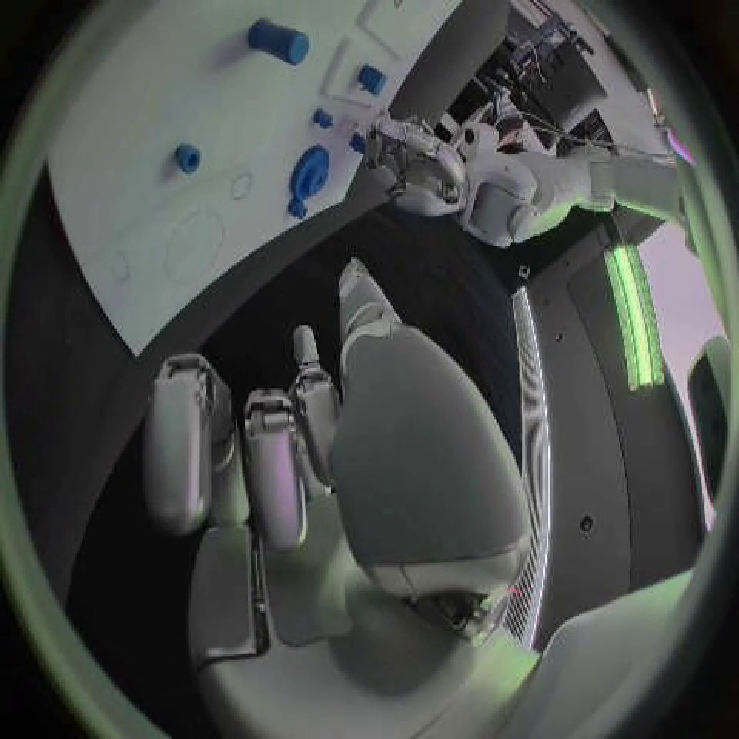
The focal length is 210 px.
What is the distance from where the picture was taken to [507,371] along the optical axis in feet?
4.966

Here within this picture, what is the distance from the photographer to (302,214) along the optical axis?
0.247m

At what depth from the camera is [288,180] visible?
7.87 inches

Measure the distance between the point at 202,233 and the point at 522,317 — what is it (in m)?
2.820

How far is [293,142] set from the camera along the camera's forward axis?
15.8 centimetres

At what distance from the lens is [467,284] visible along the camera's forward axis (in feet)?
5.345

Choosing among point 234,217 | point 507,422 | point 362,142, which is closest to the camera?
point 234,217

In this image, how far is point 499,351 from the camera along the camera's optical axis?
155.3 cm

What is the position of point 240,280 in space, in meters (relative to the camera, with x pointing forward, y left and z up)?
(0.264, 0.179, 0.103)

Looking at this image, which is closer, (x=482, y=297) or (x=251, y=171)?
(x=251, y=171)

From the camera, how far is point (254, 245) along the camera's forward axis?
233mm

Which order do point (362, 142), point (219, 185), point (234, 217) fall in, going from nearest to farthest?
1. point (219, 185)
2. point (234, 217)
3. point (362, 142)

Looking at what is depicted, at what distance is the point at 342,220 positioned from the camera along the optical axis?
47.0 centimetres

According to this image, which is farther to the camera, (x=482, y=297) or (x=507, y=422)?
(x=482, y=297)

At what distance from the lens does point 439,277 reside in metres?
1.406

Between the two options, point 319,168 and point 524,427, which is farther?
point 524,427

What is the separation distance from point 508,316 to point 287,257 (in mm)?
2447

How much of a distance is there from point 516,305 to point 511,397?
53.03 inches

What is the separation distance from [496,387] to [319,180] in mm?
1555

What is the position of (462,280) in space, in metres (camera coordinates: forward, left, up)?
(1.604, -0.850, 0.603)

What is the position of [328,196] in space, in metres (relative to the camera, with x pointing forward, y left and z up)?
(0.312, 0.060, 0.241)

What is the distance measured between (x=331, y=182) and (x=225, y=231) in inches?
7.75

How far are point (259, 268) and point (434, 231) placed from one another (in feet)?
5.983
